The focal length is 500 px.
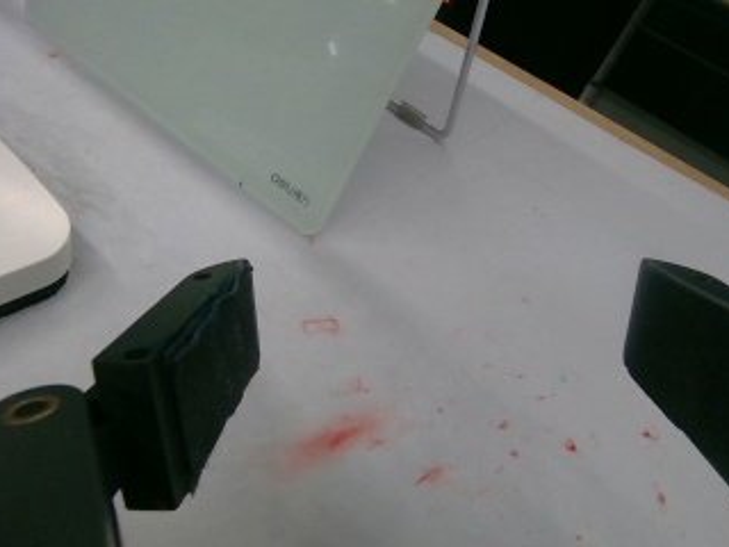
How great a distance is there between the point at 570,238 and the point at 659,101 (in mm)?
1314

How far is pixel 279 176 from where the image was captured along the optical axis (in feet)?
0.708

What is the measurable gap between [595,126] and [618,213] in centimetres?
13.1

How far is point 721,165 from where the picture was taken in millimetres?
1262

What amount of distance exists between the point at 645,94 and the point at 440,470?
149.0 centimetres

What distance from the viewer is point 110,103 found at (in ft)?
0.806

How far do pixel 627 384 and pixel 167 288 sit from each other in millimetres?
193

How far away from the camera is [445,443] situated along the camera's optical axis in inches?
6.54

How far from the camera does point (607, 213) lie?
308 millimetres

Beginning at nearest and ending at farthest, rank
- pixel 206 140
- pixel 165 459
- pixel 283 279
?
1. pixel 165 459
2. pixel 283 279
3. pixel 206 140

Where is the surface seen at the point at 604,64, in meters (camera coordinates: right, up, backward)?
(0.684, 0.593, -1.352)

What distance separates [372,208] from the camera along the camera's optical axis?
0.244 metres

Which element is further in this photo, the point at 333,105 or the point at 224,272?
the point at 333,105

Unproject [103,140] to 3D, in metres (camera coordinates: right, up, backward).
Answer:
(-0.114, 0.059, -0.226)

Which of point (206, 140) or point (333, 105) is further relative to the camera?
point (206, 140)

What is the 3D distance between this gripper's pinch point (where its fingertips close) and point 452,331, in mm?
94

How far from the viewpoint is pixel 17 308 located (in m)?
0.158

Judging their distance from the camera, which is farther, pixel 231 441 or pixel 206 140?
pixel 206 140

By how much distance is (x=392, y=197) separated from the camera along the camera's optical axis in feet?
0.836

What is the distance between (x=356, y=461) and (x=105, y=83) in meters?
0.223

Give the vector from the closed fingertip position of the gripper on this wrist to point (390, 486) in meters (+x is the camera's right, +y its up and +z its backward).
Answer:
(-0.009, -0.057, -0.039)

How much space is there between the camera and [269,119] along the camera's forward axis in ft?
0.698

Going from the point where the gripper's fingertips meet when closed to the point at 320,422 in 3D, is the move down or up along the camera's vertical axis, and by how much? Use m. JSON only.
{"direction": "down", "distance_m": 0.039}

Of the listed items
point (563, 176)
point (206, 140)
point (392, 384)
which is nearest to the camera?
point (392, 384)

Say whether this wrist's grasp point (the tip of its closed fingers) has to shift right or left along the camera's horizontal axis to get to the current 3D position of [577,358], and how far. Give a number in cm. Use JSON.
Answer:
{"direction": "right", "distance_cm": 7.6}

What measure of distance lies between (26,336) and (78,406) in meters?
0.110

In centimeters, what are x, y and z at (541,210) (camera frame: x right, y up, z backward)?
(10.5, 3.7, -28.6)
